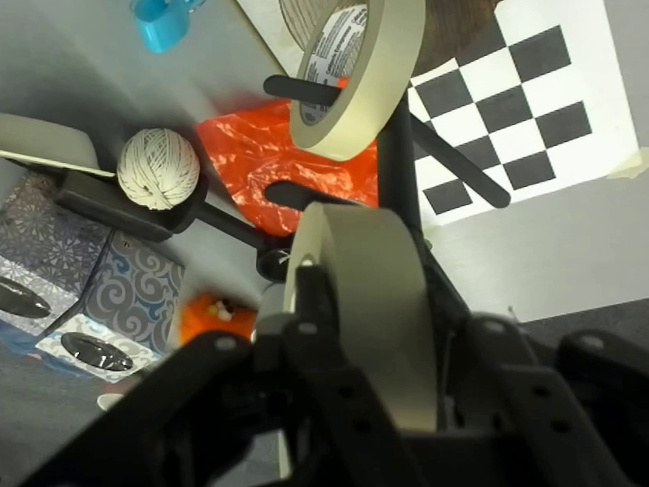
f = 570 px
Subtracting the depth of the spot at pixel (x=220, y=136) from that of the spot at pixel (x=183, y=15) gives -15.0 cm.
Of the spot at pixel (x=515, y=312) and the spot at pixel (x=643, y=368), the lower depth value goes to the spot at pixel (x=643, y=368).
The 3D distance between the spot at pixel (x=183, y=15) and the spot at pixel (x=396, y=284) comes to 31.0 cm.
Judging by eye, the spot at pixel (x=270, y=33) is 49.6 cm from the camera.
